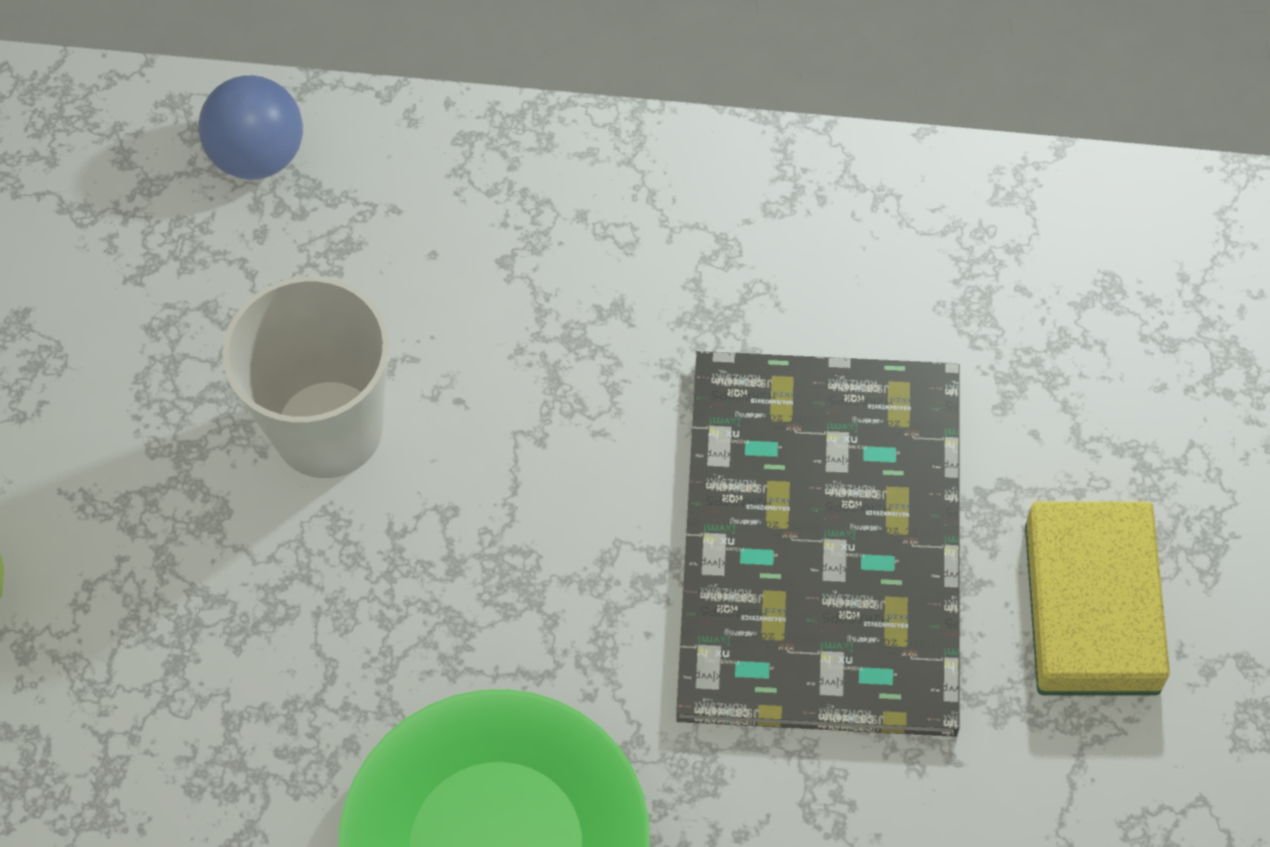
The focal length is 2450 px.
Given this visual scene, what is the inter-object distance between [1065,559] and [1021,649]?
0.05 metres

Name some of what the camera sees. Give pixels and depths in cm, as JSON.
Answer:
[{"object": "book", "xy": [823, 545], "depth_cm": 124.1}, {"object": "cup", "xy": [312, 372], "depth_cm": 128.7}]

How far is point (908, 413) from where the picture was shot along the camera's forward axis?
1274 millimetres

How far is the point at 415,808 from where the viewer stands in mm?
1189

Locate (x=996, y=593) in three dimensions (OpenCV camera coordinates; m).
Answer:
(0.183, 0.086, 1.242)

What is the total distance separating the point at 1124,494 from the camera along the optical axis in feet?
4.15

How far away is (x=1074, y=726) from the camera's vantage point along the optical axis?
3.967ft

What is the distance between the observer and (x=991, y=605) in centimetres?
123.9

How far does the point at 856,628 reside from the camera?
122.1 cm

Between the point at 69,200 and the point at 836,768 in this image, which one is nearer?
the point at 836,768

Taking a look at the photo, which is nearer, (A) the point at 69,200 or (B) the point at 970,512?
(B) the point at 970,512

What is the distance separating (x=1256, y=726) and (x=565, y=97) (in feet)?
1.67

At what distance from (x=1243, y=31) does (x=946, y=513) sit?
4.170 ft

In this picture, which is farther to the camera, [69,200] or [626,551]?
[69,200]

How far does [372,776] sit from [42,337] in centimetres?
31.7

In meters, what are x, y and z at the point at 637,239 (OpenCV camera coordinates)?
(0.001, -0.100, 1.338)

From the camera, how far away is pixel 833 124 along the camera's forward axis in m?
1.37

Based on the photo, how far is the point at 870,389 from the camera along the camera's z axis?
4.203 feet
